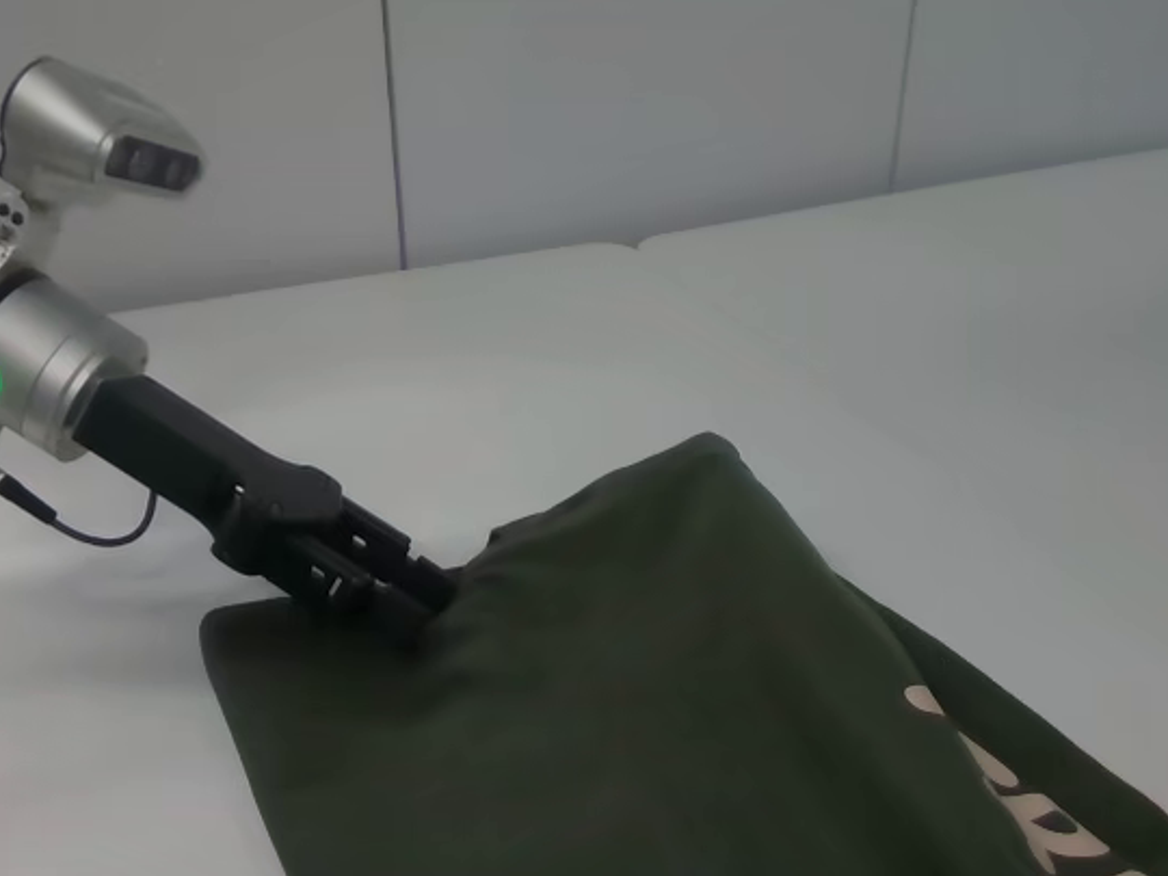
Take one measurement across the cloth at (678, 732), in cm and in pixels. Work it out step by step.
Real size ≈ 29.3 cm
Edges: (234, 732), (1054, 732)
Size in the image = 1054 − 234 = 820 px
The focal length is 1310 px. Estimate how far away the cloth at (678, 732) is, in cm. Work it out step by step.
Depth = focal length × real size ÷ size in the image = 1310 × 29.3 ÷ 820 = 46.8 cm
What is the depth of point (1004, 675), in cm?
49.5
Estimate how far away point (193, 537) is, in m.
0.599
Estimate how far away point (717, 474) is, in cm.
60.2
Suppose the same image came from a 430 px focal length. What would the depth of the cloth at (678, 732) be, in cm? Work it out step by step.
Depth = focal length × real size ÷ size in the image = 430 × 29.3 ÷ 820 = 15.4 cm
